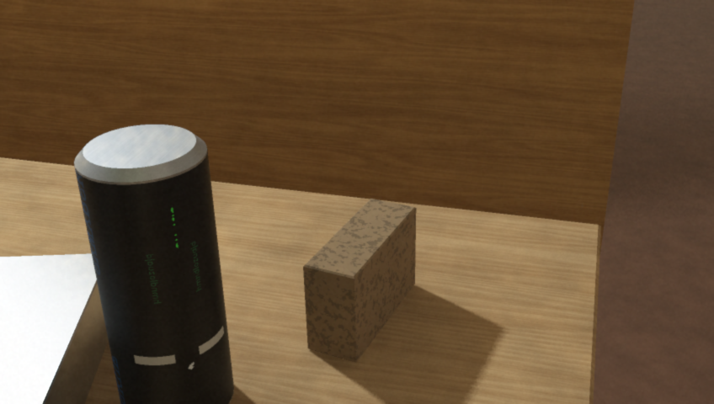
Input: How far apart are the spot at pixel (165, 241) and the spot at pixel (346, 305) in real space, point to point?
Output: About 4.4 inches
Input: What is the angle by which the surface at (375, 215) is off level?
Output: About 0°
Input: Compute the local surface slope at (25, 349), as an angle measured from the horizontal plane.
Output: About 0°
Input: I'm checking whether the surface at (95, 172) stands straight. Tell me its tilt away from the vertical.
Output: About 45°
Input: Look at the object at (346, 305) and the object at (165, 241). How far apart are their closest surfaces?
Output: About 1.8 inches
